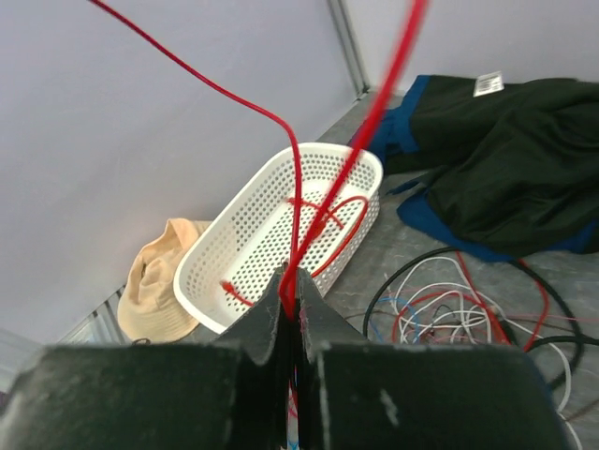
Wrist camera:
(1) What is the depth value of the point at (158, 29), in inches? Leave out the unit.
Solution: 24.0
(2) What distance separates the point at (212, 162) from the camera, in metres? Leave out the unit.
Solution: 0.770
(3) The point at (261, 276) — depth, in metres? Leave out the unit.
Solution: 0.619
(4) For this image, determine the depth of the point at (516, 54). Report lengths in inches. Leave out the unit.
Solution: 22.9
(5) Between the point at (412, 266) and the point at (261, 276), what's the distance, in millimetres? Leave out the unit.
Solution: 246
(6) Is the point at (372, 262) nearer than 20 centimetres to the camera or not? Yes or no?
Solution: no
